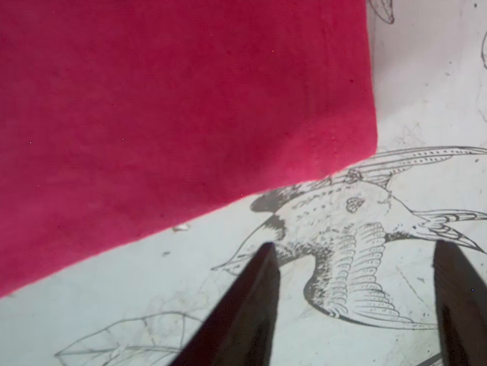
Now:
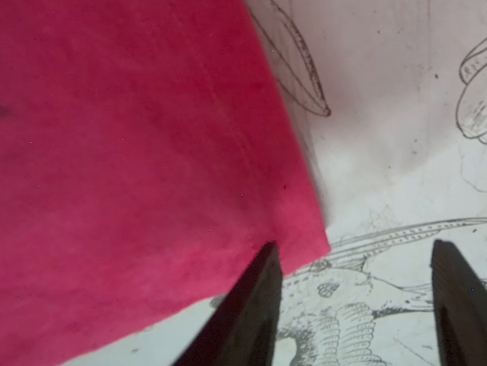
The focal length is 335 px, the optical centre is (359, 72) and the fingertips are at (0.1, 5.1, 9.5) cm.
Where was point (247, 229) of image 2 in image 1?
[311, 121]
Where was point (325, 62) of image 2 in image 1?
out of view
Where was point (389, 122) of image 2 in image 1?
[435, 41]
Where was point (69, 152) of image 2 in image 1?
[174, 6]
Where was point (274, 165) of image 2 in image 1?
[346, 56]
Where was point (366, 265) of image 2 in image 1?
[390, 182]
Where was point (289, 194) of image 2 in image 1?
[352, 92]
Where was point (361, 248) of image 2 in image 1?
[389, 164]
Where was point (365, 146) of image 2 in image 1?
[413, 60]
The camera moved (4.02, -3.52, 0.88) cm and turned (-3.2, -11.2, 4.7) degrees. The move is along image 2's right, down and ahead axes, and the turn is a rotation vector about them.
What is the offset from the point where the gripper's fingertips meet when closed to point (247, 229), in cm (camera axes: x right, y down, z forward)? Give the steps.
Match in image 1: (311, 121)
Lens distortion: small
Corrected for the turn = (311, 121) rotated by (3.2, 11.2, -4.7) degrees = (380, 103)
Disparity in x = 380 − 247 = 133 px
Pixels from centre = 380 − 359 = 21 px
Depth = (focal length × move right − pixels from centre × move ahead) / disparity = (335 × 4.02 − 21 × 0.88) / 133 = (1346.7 − 18.48) / 133 = 1328.22 / 133 = 10.0 cm
Right of the camera ≈ -3.4 cm
Down from the camera ≈ 4.4 cm
Offset = (right, down, depth) − fingertips = (-3.4, 4.4, 10.0) − (0.1, 5.1, 9.5) = (-3.5, -0.7, 0.5) cm
Between the fingers? maybe
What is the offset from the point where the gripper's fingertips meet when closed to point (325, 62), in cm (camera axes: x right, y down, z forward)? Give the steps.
Match in image 1: out of view, so can't triangulate
Estimated depth ≈ 9.3 cm
Right of the camera = (x − centre x) × depth / focal length = (325 − 359) × 9.3 / 335 = -0.9 cm
Down from the camera = (y − centre y) × depth / focal length = (62 − 72) × 9.3 / 335 = -0.3 cm
Offset = (right, down, depth) − fingertips = (-0.9, -0.3, 9.3) − (0.1, 5.1, 9.5) = (-1.0, -5.4, -0.2) cm
Between the fingers? no
